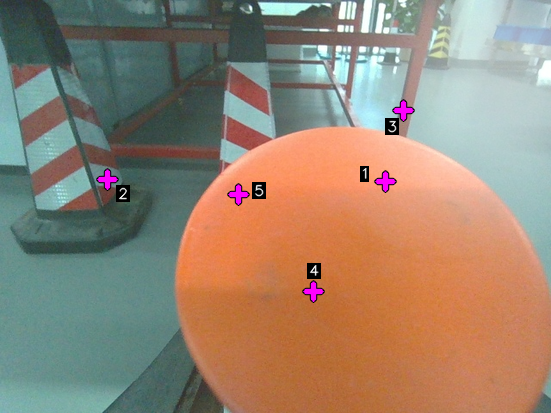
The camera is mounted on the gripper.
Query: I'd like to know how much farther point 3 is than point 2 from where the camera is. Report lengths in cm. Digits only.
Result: 17.8
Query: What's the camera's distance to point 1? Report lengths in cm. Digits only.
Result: 7.8
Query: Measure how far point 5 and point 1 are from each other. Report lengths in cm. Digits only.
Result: 3.3
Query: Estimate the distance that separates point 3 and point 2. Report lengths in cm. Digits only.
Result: 104.4
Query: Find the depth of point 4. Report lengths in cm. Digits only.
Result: 6.9
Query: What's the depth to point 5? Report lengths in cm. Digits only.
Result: 7.9
